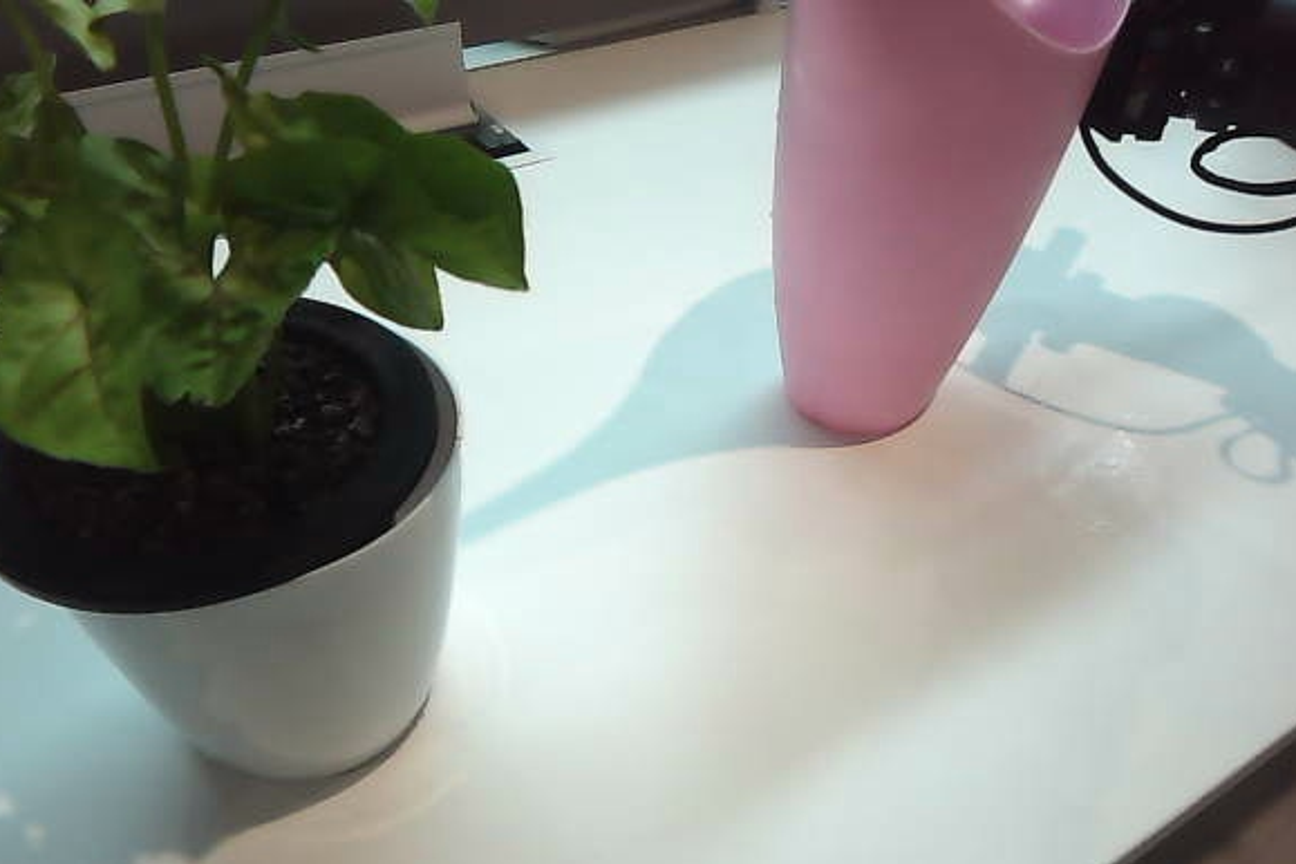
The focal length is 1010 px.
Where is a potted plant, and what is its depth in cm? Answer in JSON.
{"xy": [202, 457], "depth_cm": 28.7}
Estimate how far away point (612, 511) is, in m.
0.464
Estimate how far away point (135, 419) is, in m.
0.179
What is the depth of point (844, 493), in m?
0.479
